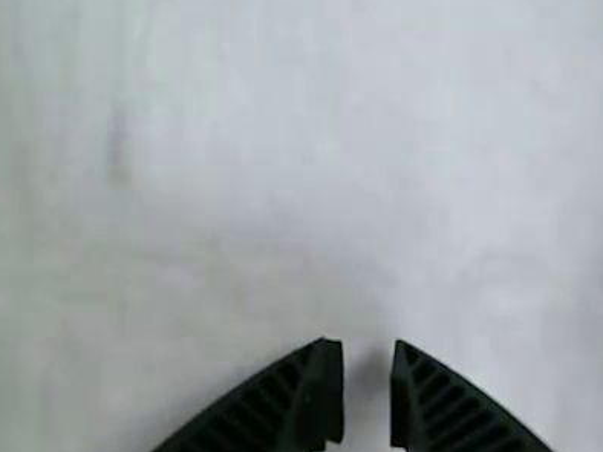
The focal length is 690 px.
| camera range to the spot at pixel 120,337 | 6 in |
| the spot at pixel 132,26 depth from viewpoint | 6 in |
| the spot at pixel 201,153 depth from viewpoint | 6 in |
